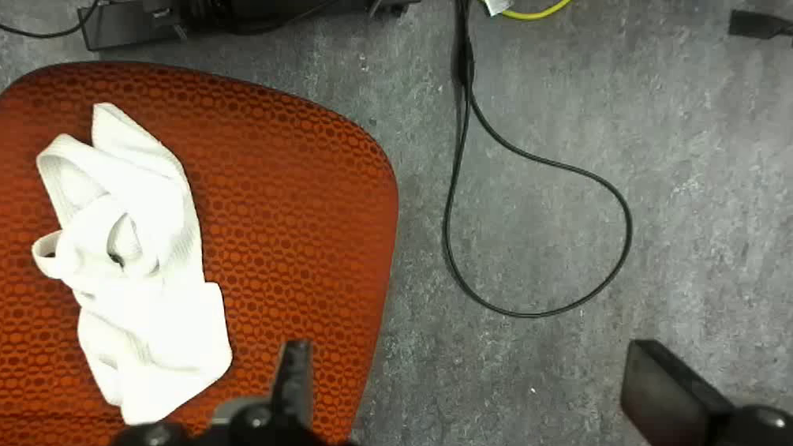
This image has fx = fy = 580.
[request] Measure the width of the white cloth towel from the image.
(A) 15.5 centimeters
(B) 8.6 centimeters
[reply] A
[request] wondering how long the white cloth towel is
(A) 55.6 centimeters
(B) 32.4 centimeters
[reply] B
